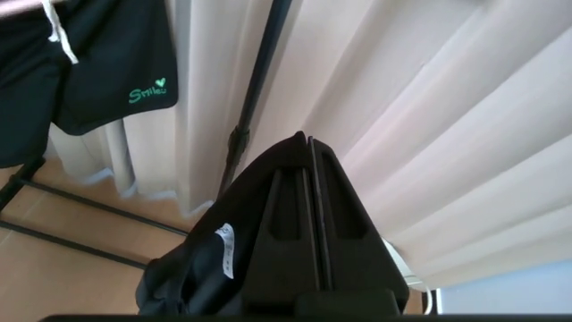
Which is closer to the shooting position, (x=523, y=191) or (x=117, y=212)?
(x=523, y=191)

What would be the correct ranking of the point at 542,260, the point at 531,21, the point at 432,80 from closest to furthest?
the point at 531,21 < the point at 432,80 < the point at 542,260

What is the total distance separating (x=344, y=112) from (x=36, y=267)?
116.6 centimetres

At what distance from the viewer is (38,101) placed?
509 mm

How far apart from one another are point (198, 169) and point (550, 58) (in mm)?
905

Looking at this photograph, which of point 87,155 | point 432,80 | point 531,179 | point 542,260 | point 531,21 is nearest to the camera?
point 531,21

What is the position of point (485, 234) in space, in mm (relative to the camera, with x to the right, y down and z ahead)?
(626, 227, 898)

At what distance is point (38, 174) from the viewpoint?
3.857ft

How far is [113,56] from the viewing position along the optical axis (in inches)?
21.30

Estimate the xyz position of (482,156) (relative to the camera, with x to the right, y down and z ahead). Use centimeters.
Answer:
(46.2, -1.1, 67.4)

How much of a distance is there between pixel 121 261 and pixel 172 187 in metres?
0.334

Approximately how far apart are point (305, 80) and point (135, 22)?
347mm

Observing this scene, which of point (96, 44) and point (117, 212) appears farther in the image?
point (117, 212)

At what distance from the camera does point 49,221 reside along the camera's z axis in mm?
1097

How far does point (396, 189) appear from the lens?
2.834 ft

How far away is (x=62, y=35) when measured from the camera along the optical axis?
1.465ft

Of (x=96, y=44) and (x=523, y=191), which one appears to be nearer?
(x=96, y=44)

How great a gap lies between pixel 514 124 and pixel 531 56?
0.157m

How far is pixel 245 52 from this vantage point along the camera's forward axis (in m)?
0.638

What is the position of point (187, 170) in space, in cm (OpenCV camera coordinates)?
(-32.1, 2.8, 95.6)

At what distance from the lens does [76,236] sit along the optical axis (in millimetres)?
1094

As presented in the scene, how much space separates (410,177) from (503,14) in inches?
17.57

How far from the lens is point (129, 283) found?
1063 millimetres
